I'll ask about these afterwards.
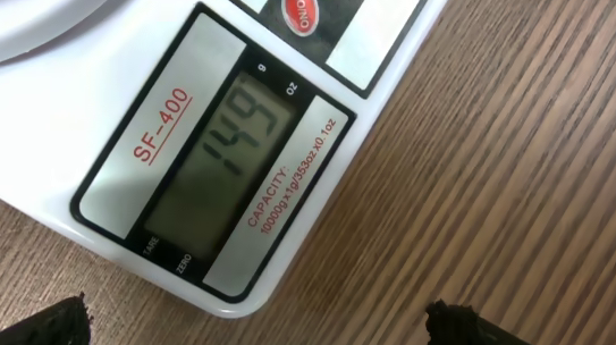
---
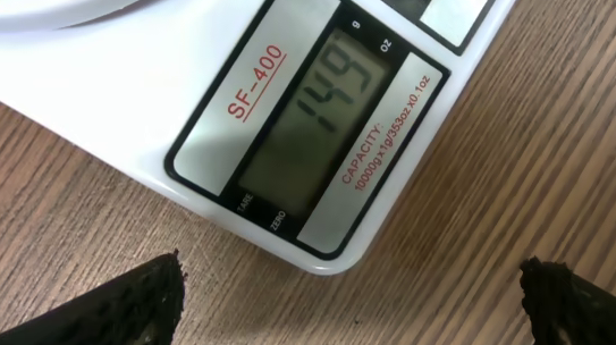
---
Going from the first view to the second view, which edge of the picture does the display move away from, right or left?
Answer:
Left.
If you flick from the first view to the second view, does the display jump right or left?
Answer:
Right.
